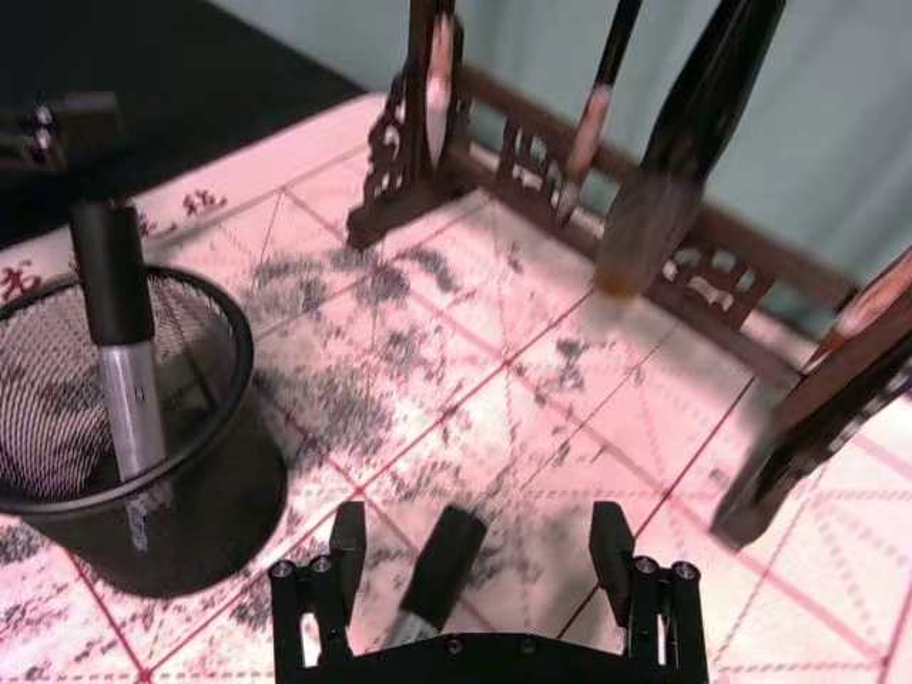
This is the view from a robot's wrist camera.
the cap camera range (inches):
8.3
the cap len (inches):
1.8
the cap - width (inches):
0.8
